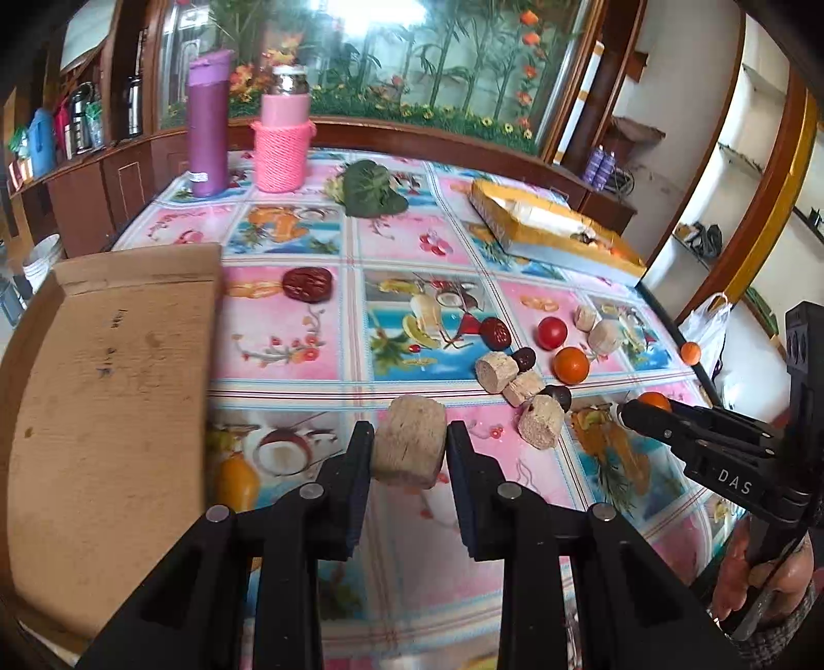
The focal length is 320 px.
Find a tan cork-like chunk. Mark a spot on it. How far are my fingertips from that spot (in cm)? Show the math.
Where the fingertips would meet: pixel (409, 429), depth ≈ 13.1 cm
Tan cork-like chunk: pixel (409, 448), depth ≈ 10.8 cm
Forward = object depth - fingertip depth = 10.8 - 13.1 = -2.3 cm
Right of the fingertips ≈ 0.0 cm
Down from the fingertips ≈ 0.1 cm
Distance = √(forward² + right² + down²) = √((-2.3)² + 0.0² + 0.1²) = 2.3 cm
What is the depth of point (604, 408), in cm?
24.5
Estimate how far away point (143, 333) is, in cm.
18.4
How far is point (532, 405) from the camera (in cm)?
20.1
